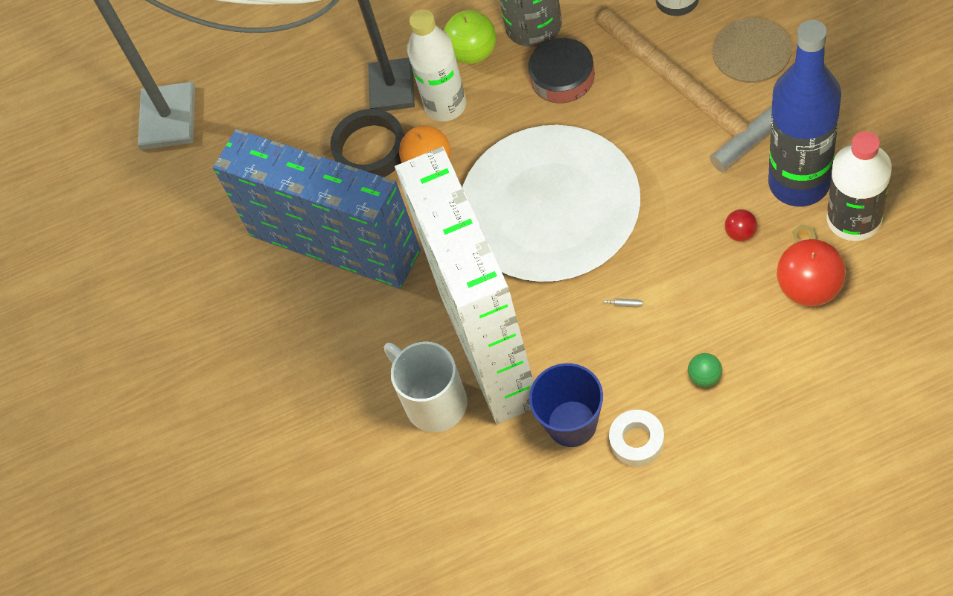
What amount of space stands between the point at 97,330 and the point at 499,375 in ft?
1.85

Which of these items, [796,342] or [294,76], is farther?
[294,76]

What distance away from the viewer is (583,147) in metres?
1.93

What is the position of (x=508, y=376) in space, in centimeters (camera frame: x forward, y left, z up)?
(168.8, -3.6, -8.8)

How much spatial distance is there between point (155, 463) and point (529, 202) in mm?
562

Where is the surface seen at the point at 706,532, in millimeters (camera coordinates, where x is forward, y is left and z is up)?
(1687, -257, -261)

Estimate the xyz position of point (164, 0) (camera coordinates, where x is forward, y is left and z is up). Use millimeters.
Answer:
(2158, 444, 424)

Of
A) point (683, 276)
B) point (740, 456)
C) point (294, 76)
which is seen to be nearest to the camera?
point (740, 456)

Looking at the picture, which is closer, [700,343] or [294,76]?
[700,343]

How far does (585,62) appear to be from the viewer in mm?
1961

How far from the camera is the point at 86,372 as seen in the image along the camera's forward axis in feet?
6.22

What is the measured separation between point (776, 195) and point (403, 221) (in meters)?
0.46

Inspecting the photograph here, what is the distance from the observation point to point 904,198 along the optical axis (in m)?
1.84

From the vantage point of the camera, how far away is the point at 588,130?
1955mm

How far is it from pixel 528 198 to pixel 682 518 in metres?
0.46

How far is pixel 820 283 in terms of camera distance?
5.704ft

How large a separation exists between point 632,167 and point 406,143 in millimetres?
286

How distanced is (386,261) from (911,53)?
0.73m

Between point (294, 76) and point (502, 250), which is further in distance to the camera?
point (294, 76)

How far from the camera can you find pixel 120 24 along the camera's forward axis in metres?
1.88

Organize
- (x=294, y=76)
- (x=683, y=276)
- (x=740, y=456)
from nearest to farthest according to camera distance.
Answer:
(x=740, y=456) → (x=683, y=276) → (x=294, y=76)

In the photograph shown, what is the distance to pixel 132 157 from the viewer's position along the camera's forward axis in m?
2.04

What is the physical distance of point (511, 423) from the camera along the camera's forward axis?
1.78m
